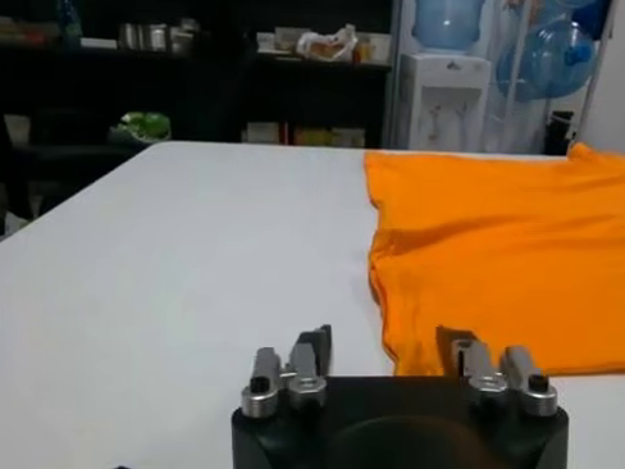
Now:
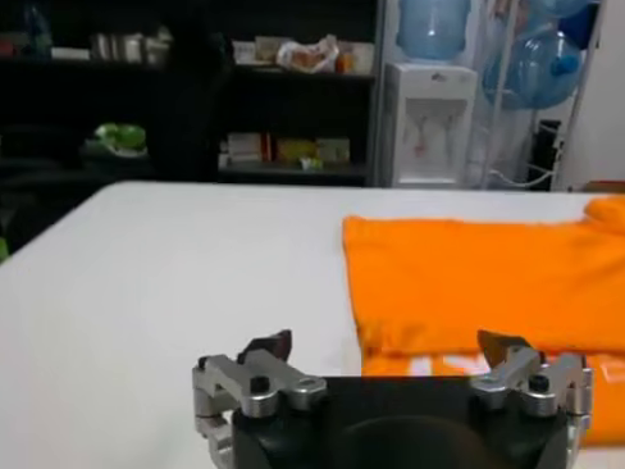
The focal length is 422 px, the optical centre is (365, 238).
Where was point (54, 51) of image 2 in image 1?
[83, 41]
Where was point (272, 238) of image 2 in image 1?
[312, 183]
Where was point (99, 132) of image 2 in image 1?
[124, 119]
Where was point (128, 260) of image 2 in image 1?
[185, 195]
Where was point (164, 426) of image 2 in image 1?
[241, 301]
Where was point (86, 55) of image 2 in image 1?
[114, 45]
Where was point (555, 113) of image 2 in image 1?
[567, 105]
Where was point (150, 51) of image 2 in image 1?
[174, 40]
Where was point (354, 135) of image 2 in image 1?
[369, 124]
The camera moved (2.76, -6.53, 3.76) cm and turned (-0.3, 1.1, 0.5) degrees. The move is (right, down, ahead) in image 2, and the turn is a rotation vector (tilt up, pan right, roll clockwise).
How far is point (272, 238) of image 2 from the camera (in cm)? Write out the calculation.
Match in image 1: (312, 183)
Lens distortion: small
With the camera's turn undone = (312, 183) rotated by (0.3, -1.1, -0.5) degrees = (303, 181)
Parallax in y = 181 - 238 = -57 px
Pixels from centre = 181 - 238 = -57 px
Depth = (focal length · move down - pixels from centre · move ahead) / parallax = (422 · (-6.53) - (-57) · 3.76) / (-57) = (-2755.66 - (-214.32)) / (-57) = -2541.34 / (-57) = 44.6 cm
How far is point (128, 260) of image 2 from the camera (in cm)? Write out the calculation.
Match in image 1: (185, 195)
Lens distortion: small
With the camera's turn undone = (185, 195) rotated by (0.3, -1.1, -0.5) degrees = (175, 194)
Parallax in y = 194 - 260 = -66 px
Pixels from centre = 194 - 238 = -44 px
Depth = (focal length · move down - pixels from centre · move ahead) / parallax = (422 · (-6.53) - (-44) · 3.76) / (-66) = (-2755.66 - (-165.44)) / (-66) = -2590.22 / (-66) = 39.2 cm
